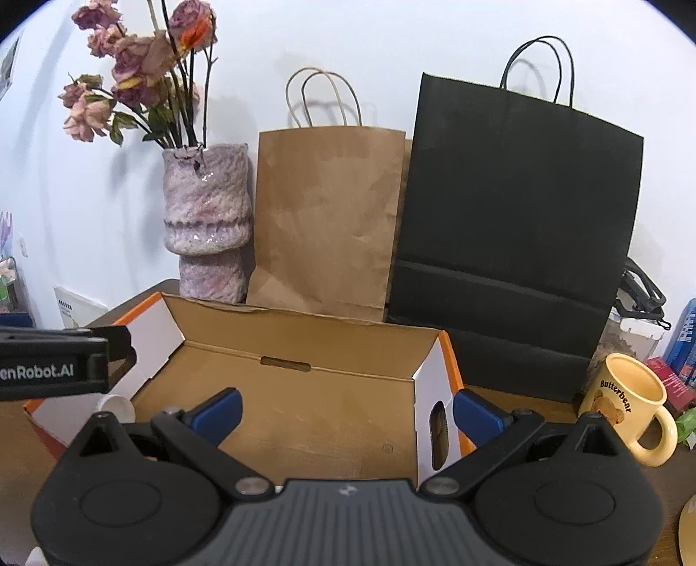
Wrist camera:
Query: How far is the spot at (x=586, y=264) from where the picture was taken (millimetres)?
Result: 264 millimetres
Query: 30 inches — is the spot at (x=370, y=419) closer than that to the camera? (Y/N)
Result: Y
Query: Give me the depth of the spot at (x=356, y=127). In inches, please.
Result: 13 inches
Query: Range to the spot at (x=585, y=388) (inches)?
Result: 12 inches
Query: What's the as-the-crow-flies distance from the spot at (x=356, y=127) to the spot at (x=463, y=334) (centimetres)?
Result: 27 centimetres
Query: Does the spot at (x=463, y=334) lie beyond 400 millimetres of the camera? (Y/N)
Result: N
